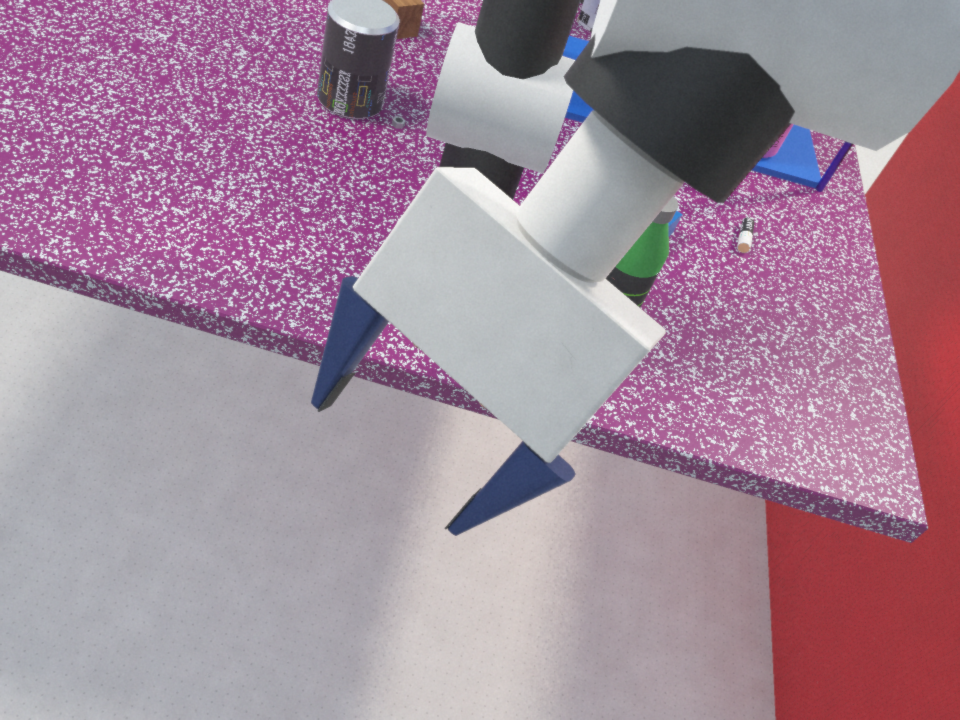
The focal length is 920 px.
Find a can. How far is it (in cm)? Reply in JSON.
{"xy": [357, 57], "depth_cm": 94.4}
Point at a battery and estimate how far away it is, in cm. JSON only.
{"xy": [746, 235], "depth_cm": 101.8}
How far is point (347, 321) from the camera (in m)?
0.367
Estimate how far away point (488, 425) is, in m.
1.775
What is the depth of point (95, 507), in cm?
147.2
